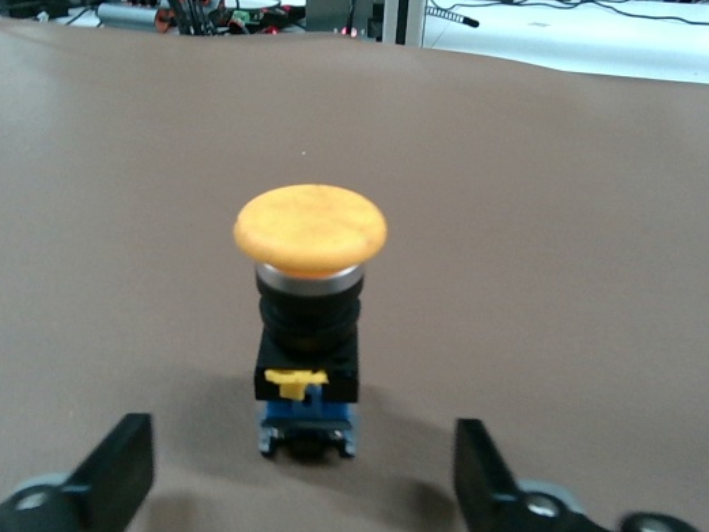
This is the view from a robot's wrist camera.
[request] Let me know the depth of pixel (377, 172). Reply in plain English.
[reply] By my estimate, pixel (377, 172) is 329 mm from the camera.
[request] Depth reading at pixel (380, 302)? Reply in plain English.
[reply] From where the picture was taken, pixel (380, 302) is about 225 mm away.
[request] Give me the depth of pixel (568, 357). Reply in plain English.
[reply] Pixel (568, 357) sits 203 mm from the camera.
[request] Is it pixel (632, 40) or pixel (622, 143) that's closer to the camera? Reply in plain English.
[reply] Looking at pixel (632, 40) and pixel (622, 143), what sits nearer the lens is pixel (622, 143).
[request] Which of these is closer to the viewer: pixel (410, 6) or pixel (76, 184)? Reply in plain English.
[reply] Between pixel (410, 6) and pixel (76, 184), the lens is nearest to pixel (76, 184).
